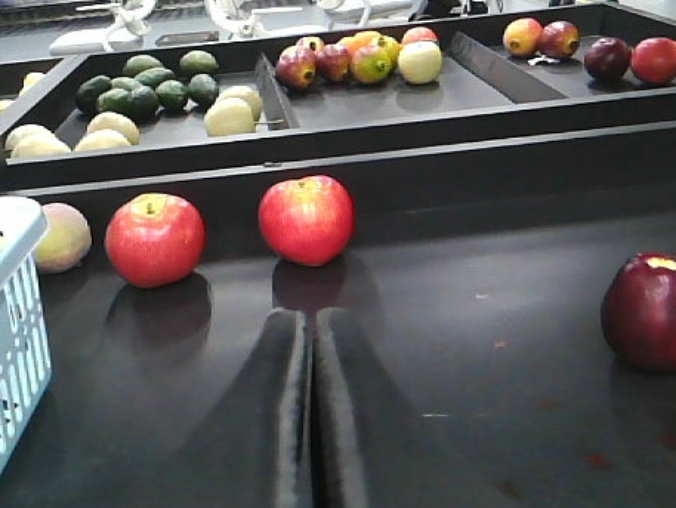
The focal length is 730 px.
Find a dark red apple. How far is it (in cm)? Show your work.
Position in the image: (657, 311)
Edge pixels: (657, 254), (657, 371)
Size in the image = 371 − 254 = 117 px
Real size ≈ 8.4 cm
Distance from the camera = focal length × real size / size in the image = 730 × 8.4 / 117 = 52.4 cm
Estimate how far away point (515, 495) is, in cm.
45.1
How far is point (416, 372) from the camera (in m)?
0.577
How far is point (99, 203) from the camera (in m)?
0.841
